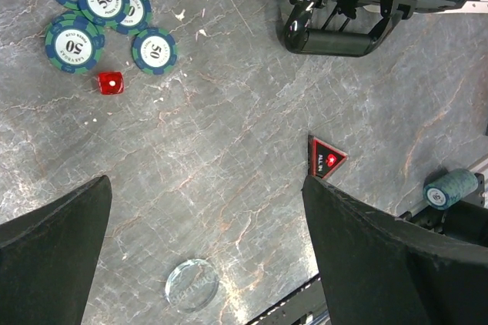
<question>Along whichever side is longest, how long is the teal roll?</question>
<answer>3.1 in</answer>
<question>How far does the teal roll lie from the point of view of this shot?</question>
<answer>18.7 in</answer>
